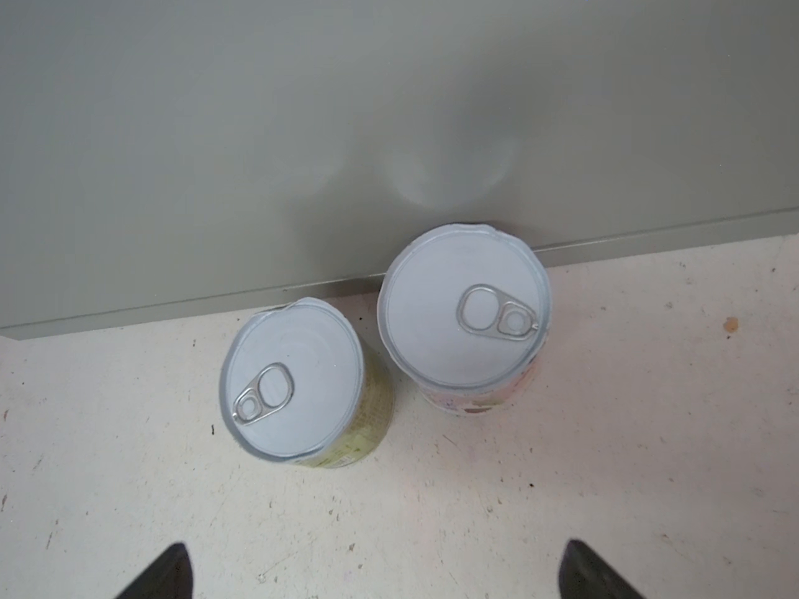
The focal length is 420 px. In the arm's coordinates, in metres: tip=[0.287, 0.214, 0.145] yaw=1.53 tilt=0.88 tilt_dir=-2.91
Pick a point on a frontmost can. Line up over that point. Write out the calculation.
Frontmost can: at (303, 381)
Where the gripper would land: (446, 529)
Error right in the image ≈ -0.054 m
Error up in the image ≈ 0.062 m
Image right, in the arm's axes = (cos(yaw), sin(yaw)) = (cos(1.53), sin(1.53)) = (0.041, 0.999)
Image up, in the arm's axes = (-sin(yaw), cos(yaw)) = (-0.999, 0.041)
Move = error right × image right + error up × image up = -0.054 × (0.041, 0.999) + 0.062 × (-0.999, 0.041) = (-0.064, -0.051) m
New position = tip + move = (0.287, 0.214) + (-0.064, -0.051) = (0.223, 0.163) m
Distance to move = √((-0.064)² + (-0.051)²) = 0.082 m
Lined up already (within 0.02 m)? 0.082 ≥ 0.02, so no
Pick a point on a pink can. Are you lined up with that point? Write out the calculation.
Pink can: at (465, 290)
Where the gripper would land: (446, 529)
Error right in the image ≈ 0.023 m
Error up in the image ≈ 0.094 m
Image right, in the arm's axes = (cos(yaw), sin(yaw)) = (cos(1.53), sin(1.53)) = (0.041, 0.999)
Image up, in the arm's axes = (-sin(yaw), cos(yaw)) = (-0.999, 0.041)
Move = error right × image right + error up × image up = 0.023 × (0.041, 0.999) + 0.094 × (-0.999, 0.041) = (-0.093, 0.027) m
New position = tip + move = (0.287, 0.214) + (-0.093, 0.027) = (0.194, 0.241) m
Distance to move = √((-0.093)² + 0.027²) = 0.097 m
Lined up (within 0.02 m)? 0.097 ≥ 0.02, so no
